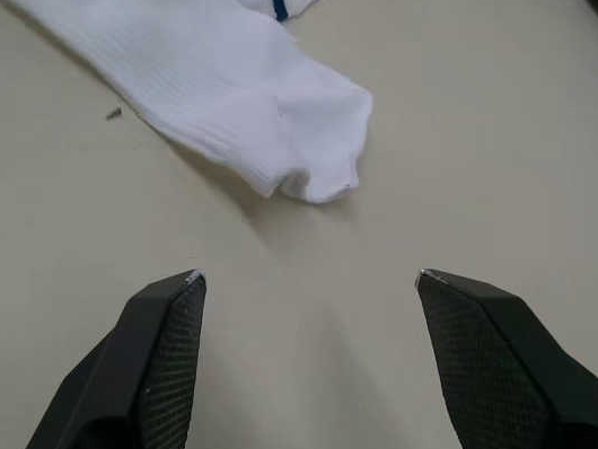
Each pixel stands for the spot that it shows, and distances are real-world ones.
Q: How far is point x=363, y=5 from point x=378, y=196?
A: 4.9 inches.
Q: What's the distance from my viewpoint to point x=366, y=143?
A: 7.6 inches.
Q: Which has the larger depth value, point x=363, y=5 or point x=274, y=375?
A: Point x=363, y=5.
Q: Depth of point x=273, y=158 from the viewer?
A: 5.8 inches.
Q: For my depth test, please say which of point x=122, y=331 and point x=378, y=196 is the farther object.
A: Point x=378, y=196.
Q: Estimate how far point x=122, y=331 lies from point x=366, y=143 in the physical scene.
A: 5.8 inches.
Q: What's the camera's distance to point x=124, y=115?
A: 5.7 inches.
